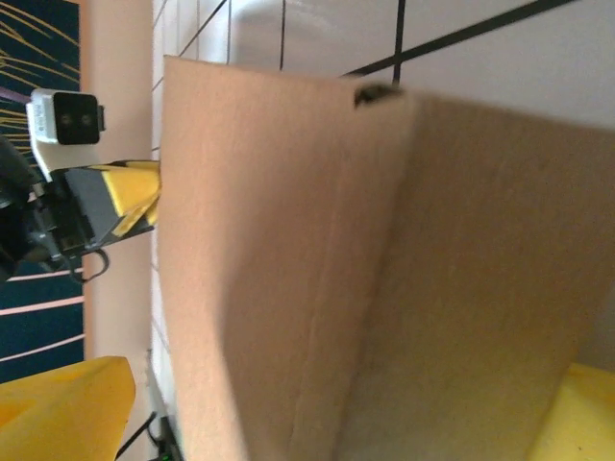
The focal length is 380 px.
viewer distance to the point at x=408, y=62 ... 135 millimeters
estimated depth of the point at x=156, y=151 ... 629 millimeters
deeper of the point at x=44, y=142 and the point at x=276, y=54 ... the point at x=44, y=142
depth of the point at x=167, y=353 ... 567 millimeters
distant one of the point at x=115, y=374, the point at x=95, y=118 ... the point at x=95, y=118
